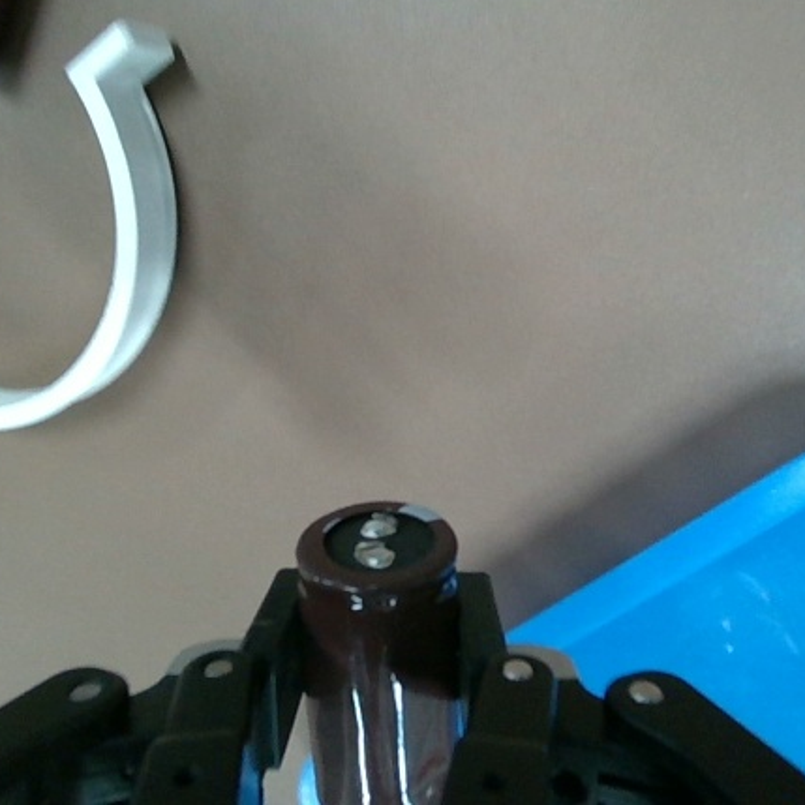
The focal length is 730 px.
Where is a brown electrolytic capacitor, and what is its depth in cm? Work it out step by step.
Pixel: (378, 560)
Endpoints: (308, 656), (456, 651)
Span in the image = sqrt((456 - 308)^2 + (656 - 651)^2) = 148 px
True span ≈ 2.7 cm
Depth = focal length * true span / span in the image = 730 * 2.7 / 148 = 13.3 cm
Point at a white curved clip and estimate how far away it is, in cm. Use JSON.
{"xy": [128, 55], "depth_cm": 22.2}
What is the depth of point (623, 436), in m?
0.242
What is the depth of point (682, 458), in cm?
24.0
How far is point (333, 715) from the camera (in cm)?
13.4
